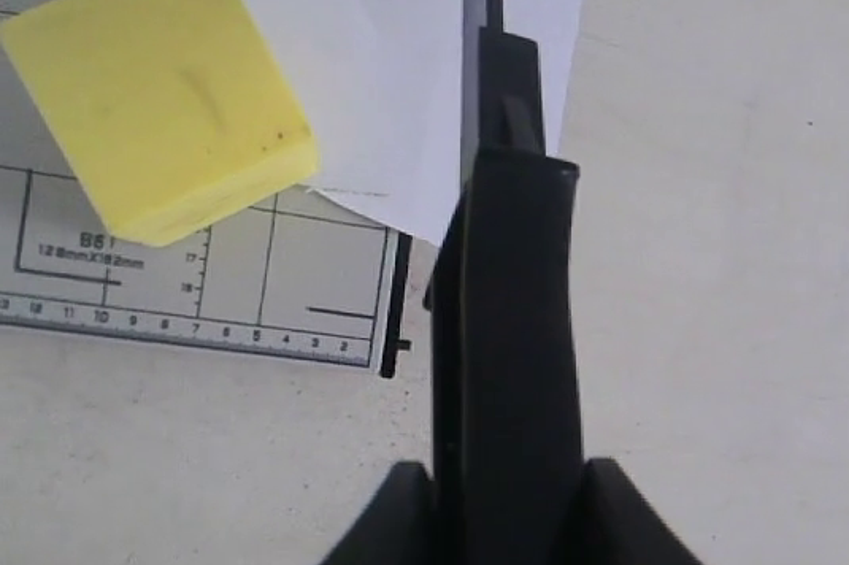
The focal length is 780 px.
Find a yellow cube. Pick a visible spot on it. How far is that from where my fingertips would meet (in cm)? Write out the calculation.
Where the fingertips would meet: at (502, 516), depth: about 12.0 cm
Yellow cube: at (149, 72), depth: about 21.2 cm
Ahead = object depth - fingertip depth = 21.2 - 12.0 = 9.2 cm
Right of the fingertips: about -9.5 cm
Down from the fingertips: about -9.5 cm
Distance = sqrt(ahead^2 + right^2 + down^2) = sqrt(9.2^2 + (-9.5)^2 + (-9.5)^2) = 16.3 cm
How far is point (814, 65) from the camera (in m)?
0.361
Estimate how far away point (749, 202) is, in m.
0.354
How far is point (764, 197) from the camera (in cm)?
35.6
